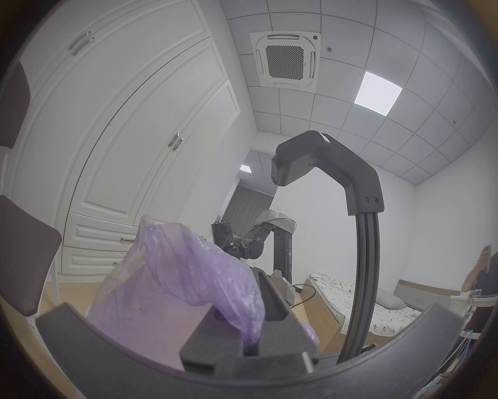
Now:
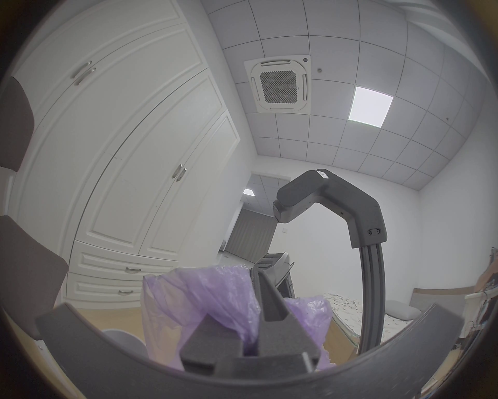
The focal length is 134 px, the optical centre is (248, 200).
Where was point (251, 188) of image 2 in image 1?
[249, 165]
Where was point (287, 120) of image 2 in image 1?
[291, 96]
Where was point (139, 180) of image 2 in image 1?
[135, 149]
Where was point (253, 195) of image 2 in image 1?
[250, 172]
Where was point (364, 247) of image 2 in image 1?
[360, 214]
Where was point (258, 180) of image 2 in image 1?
[256, 157]
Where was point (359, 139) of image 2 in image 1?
[363, 125]
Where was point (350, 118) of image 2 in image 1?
[356, 102]
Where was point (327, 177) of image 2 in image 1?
[328, 141]
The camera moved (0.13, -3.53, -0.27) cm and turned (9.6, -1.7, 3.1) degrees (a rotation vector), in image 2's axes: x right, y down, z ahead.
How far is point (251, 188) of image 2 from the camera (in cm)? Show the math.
Same point in image 1: (249, 165)
Lens distortion: small
Corrected for the turn = (249, 165) rotated by (-9.6, 1.7, -3.1) degrees = (252, 188)
Disparity in x = 252 - 251 = 1 px, too small to triangulate
Depth by eye ~ 519.2 cm
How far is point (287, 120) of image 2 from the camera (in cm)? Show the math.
Same point in image 1: (291, 96)
Lens distortion: too large to triangulate
Depth by eye ~ 207.9 cm
